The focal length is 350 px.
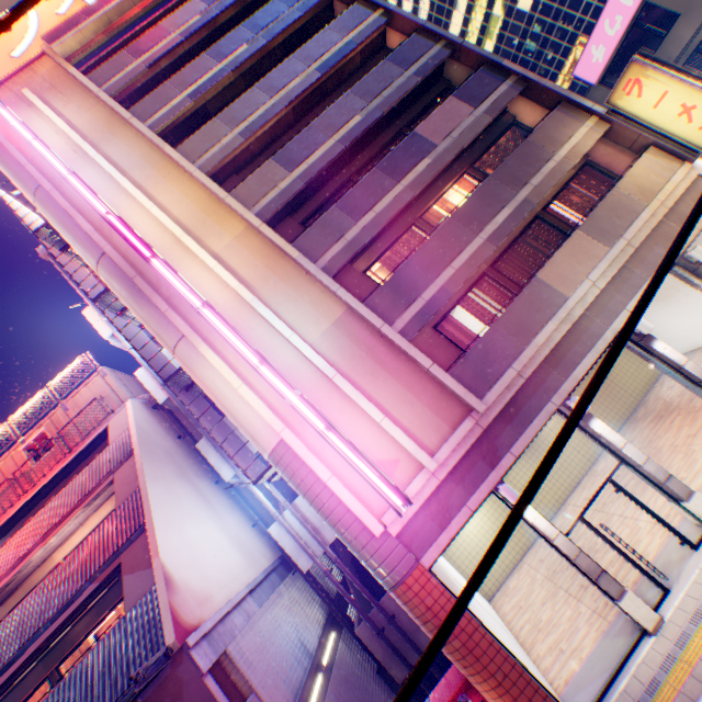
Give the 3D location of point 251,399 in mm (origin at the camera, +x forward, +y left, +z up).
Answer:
(9648, 2729, -1342)

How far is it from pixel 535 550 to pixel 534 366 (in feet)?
30.0

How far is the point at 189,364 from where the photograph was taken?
35.0 feet

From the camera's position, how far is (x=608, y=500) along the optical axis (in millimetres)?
12461

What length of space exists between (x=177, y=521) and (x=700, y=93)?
763 inches

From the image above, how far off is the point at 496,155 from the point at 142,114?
45.3ft

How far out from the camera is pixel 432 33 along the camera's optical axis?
13.4m

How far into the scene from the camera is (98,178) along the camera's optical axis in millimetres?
13070

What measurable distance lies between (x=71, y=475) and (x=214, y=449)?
7.54 m

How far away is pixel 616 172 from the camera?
1255 centimetres

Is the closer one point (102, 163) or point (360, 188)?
point (360, 188)

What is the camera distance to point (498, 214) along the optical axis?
10.9 metres

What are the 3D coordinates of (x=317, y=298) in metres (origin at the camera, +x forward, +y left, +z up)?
(10.74, 1.02, 1.59)

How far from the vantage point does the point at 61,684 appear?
8438 millimetres

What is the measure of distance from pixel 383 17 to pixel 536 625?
22.5 meters

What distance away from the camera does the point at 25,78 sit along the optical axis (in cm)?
1521

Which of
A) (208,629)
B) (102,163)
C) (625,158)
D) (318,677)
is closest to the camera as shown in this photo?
(208,629)

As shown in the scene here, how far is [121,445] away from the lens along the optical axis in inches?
548

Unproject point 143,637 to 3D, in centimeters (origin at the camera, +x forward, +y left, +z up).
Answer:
(815, 483, -666)

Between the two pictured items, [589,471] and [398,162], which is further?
[589,471]

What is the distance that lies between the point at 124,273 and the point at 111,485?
7824mm

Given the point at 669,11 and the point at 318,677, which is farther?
the point at 669,11

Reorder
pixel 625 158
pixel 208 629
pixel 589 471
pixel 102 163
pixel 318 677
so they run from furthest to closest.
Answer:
1. pixel 589 471
2. pixel 102 163
3. pixel 625 158
4. pixel 318 677
5. pixel 208 629
